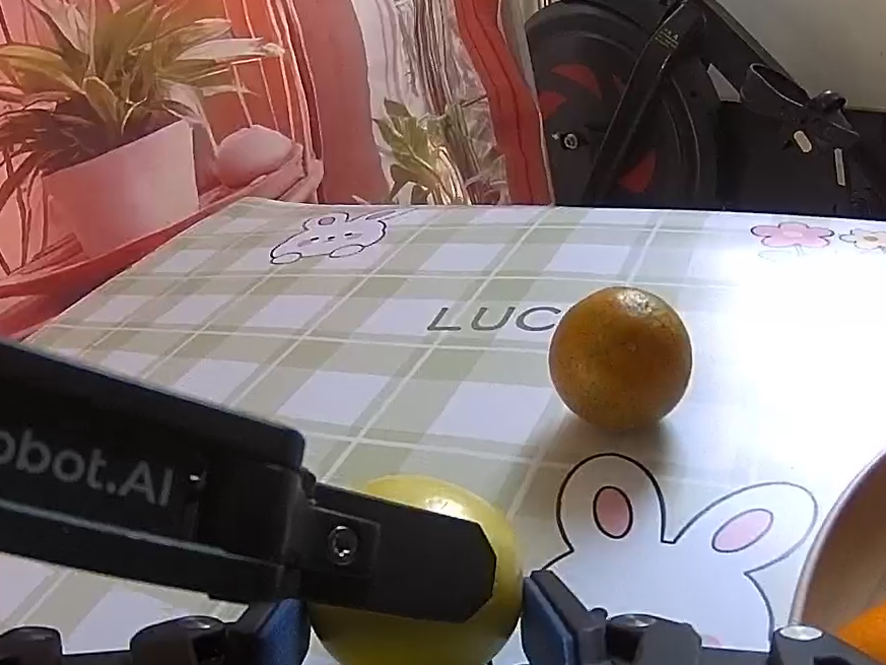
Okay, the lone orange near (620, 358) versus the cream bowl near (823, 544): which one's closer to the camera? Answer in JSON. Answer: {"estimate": "cream bowl"}
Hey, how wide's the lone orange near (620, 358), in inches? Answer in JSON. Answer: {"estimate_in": 1.7}
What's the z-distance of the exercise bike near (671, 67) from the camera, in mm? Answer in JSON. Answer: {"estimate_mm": 962}
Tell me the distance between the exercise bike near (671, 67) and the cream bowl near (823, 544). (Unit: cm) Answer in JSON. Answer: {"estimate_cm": 100.7}
